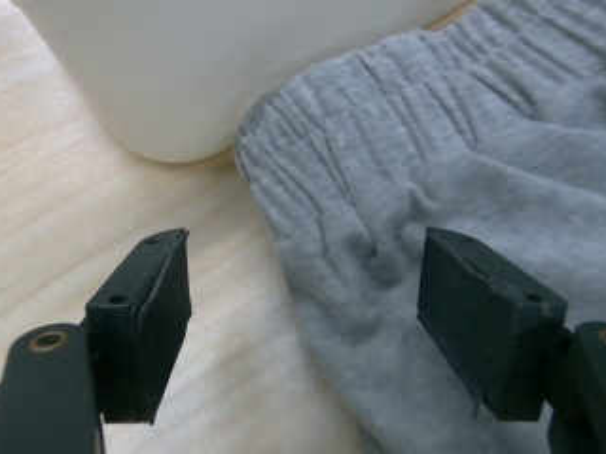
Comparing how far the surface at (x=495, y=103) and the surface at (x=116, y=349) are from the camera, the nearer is the surface at (x=116, y=349).
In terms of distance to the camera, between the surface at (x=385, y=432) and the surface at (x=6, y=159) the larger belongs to the surface at (x=6, y=159).
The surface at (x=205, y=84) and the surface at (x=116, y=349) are 9.4 cm apart.
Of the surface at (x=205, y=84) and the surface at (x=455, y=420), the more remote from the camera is the surface at (x=205, y=84).
